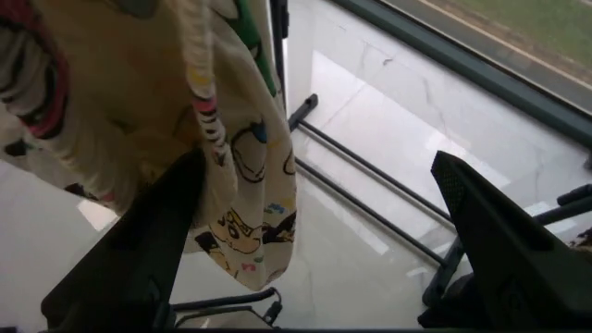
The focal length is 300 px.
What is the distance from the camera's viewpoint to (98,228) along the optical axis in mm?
1034

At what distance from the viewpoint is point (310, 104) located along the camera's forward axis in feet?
3.978

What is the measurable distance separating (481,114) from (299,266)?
3.154 feet

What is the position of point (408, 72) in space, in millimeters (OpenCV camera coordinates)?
(511, -408, 1312)

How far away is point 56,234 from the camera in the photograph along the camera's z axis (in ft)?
3.345

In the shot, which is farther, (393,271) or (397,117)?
(397,117)

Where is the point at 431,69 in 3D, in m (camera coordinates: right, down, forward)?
(0.617, -0.424, 1.318)

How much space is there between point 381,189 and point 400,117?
0.324 metres

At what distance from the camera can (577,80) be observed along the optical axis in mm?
1098

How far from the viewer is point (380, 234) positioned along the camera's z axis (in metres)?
1.037

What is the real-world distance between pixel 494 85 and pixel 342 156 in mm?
730

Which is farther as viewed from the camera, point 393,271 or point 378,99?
point 378,99

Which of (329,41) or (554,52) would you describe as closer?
(554,52)

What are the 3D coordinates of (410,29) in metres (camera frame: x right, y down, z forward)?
(0.537, -0.621, 1.354)

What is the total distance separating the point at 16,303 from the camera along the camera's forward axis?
0.922 m

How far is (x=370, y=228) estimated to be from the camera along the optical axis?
1045 mm

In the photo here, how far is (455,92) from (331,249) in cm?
85.4

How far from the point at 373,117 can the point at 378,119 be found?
2.3 cm

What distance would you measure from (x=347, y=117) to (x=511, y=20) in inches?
27.67

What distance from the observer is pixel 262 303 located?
93.8 centimetres

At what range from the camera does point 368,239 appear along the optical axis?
103.2 cm
